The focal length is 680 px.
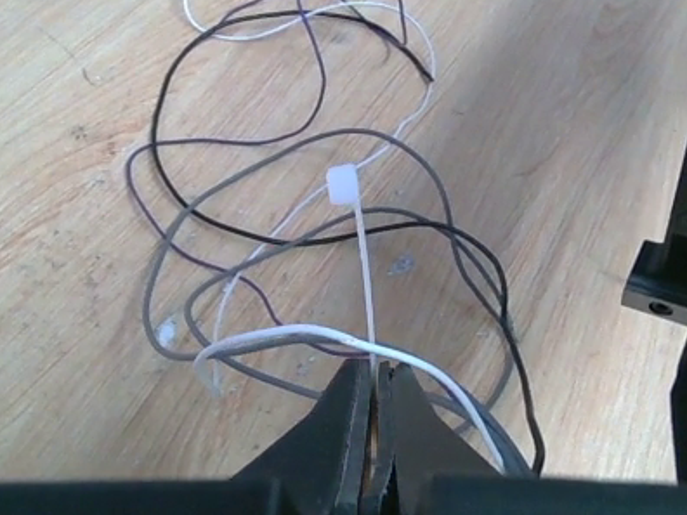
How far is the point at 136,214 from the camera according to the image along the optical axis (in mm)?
340

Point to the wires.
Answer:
[250, 231]

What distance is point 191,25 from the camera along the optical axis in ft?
1.389

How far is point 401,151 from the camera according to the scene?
0.379 m

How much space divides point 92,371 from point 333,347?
10.4 cm

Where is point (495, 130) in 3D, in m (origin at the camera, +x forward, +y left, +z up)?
(0.394, -0.088, 0.073)

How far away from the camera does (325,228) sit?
345 mm

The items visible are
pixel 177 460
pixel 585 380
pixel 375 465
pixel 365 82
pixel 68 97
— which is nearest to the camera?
pixel 375 465

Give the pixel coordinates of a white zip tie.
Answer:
[365, 274]

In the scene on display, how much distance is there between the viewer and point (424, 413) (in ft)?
0.349

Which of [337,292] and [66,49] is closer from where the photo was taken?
[337,292]

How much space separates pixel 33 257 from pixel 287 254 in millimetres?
117

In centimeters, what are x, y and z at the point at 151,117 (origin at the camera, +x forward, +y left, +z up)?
(37.7, 10.3, 7.6)

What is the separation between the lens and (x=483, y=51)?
433mm

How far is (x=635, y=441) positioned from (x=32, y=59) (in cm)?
37.5

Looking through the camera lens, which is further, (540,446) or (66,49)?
(66,49)

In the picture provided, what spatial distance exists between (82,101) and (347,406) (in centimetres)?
32.3

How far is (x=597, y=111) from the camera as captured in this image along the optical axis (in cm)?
41.2

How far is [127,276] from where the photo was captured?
1.047 feet
